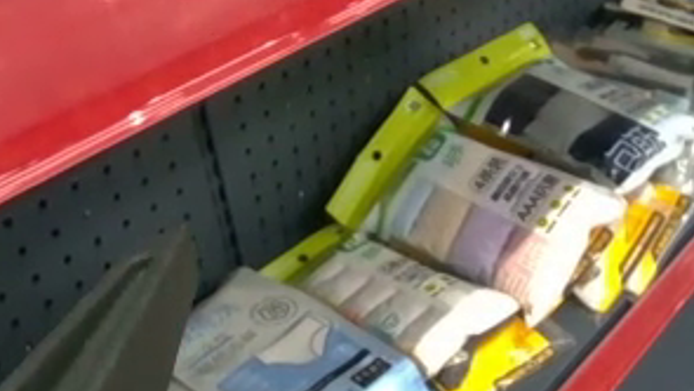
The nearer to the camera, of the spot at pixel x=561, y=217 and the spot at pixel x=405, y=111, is the spot at pixel x=561, y=217.
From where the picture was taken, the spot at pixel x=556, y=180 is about 629 millimeters away.
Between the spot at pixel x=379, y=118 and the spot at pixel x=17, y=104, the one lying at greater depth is the spot at pixel x=379, y=118.
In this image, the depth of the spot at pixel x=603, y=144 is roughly 638 millimeters.
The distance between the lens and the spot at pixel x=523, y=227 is 613 millimeters.
